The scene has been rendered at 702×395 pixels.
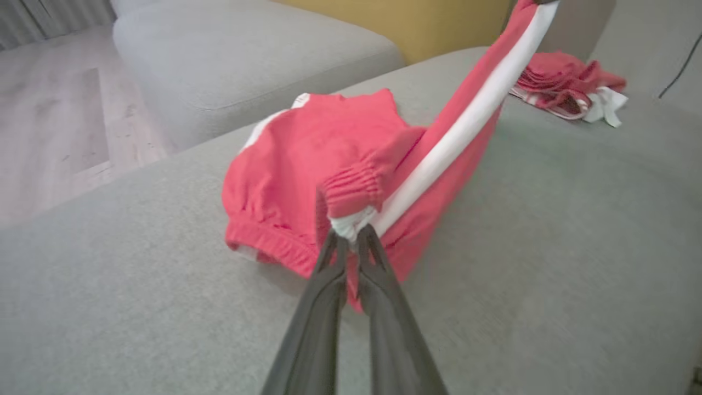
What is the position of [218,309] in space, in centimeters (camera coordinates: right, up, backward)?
(-9.1, -6.9, -18.1)

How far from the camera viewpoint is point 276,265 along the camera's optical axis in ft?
0.655

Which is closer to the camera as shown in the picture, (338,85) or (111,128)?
(338,85)

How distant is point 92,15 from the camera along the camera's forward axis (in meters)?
2.259

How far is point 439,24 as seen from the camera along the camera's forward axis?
0.643 m

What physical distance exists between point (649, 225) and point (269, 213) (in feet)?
1.093

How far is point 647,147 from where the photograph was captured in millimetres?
304

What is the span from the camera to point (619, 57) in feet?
2.499

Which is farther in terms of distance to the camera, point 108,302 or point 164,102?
point 164,102

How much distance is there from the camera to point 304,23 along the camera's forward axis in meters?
0.709

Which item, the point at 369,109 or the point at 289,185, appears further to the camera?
the point at 369,109

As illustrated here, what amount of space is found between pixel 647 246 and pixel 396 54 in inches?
25.89

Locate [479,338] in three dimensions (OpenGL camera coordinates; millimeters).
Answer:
(83, -83, -170)

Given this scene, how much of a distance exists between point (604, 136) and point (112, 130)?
1509 millimetres

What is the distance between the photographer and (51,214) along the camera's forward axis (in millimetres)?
268

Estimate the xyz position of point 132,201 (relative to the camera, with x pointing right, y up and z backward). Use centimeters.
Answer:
(-21.9, 0.8, -26.2)

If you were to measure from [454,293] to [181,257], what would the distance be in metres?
0.210

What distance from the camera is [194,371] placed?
0.517ft

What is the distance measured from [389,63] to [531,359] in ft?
2.244

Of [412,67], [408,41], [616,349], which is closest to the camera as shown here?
[616,349]

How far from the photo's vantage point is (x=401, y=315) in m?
0.066

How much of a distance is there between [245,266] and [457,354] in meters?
0.158

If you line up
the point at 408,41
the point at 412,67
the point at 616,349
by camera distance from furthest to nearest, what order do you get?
the point at 408,41 → the point at 412,67 → the point at 616,349
